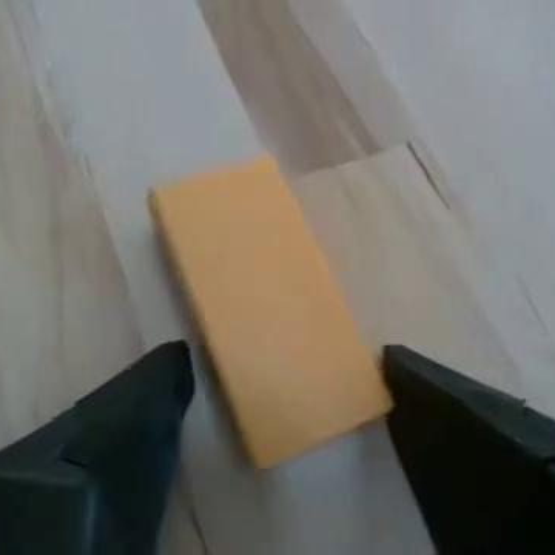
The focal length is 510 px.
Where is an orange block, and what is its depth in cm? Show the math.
Position in the image: (265, 309)
Edge pixels: (215, 168), (325, 439)
Span in the image = sqrt((325 - 215)^2 + (439 - 168)^2) = 292 px
True span ≈ 5.5 cm
Distance = focal length * true span / span in the image = 510 * 5.5 / 292 = 9.6 cm
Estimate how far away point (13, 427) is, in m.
0.10
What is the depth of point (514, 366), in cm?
11.1
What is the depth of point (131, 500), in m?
0.07
